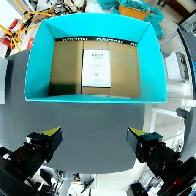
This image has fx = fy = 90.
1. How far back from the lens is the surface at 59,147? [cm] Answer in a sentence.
From where the picture was taken, the surface at 59,147 is about 34.5 centimeters away.
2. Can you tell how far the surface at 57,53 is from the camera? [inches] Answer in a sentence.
The range from the camera to the surface at 57,53 is 13.1 inches.
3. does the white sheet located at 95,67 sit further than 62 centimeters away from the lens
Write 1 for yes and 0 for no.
0
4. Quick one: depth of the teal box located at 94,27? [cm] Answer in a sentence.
The teal box located at 94,27 lies at roughly 25.5 centimeters from the camera.
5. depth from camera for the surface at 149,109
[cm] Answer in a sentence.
The surface at 149,109 is at a depth of 48.2 centimeters.
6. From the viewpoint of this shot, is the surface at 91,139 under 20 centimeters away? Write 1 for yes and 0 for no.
0
